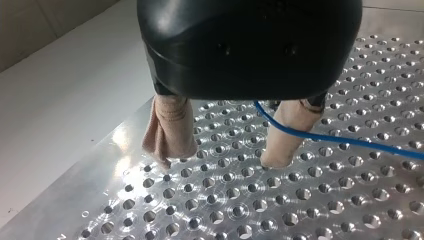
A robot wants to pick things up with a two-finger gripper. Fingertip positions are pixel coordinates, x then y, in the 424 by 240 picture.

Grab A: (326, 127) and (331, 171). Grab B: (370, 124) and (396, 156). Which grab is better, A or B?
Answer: A

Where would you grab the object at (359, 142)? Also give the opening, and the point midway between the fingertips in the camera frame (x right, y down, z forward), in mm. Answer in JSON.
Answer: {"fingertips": [[335, 131], [358, 164]], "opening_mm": 32, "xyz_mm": [90, 12, 209]}

